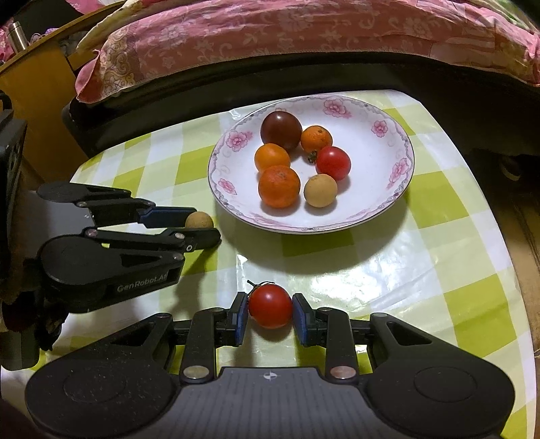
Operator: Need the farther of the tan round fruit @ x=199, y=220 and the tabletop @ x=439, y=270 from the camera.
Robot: the tan round fruit
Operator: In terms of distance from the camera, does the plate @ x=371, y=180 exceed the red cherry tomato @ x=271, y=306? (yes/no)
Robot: yes
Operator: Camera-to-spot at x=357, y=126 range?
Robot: 232 millimeters
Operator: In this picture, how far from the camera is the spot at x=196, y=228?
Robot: 187 millimeters
